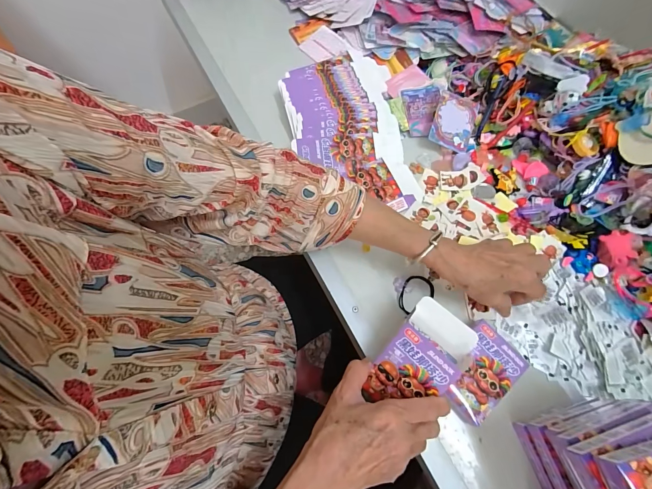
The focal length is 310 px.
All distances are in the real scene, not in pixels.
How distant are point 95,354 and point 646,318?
537mm

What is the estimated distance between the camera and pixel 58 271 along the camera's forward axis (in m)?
0.165

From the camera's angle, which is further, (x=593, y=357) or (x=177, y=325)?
(x=593, y=357)

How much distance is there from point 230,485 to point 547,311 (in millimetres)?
409

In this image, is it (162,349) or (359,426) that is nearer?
(162,349)

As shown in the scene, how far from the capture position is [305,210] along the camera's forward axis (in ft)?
1.020

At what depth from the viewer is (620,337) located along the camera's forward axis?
1.147ft

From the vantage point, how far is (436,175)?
45.1cm

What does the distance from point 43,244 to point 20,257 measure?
0.011m

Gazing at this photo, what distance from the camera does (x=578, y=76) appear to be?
422 mm

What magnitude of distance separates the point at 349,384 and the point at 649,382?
0.340 m

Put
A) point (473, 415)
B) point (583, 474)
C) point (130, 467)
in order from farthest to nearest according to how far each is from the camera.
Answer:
point (473, 415) > point (583, 474) > point (130, 467)

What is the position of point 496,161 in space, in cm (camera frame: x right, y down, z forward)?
(25.8, -12.5, 46.4)

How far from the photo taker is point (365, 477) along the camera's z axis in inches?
10.03

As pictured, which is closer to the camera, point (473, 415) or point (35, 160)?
point (35, 160)

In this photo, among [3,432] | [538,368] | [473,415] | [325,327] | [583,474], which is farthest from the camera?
[325,327]

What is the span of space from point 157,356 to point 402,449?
21.2cm

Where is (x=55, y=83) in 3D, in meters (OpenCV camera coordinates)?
(-0.145, -0.086, 0.165)

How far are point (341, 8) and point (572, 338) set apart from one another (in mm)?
645

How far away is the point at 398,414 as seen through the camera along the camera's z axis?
266 mm

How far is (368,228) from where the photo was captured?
1.037 feet

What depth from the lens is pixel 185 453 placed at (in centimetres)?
23.4

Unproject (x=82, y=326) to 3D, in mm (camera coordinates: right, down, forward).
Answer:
(-136, 46, 171)
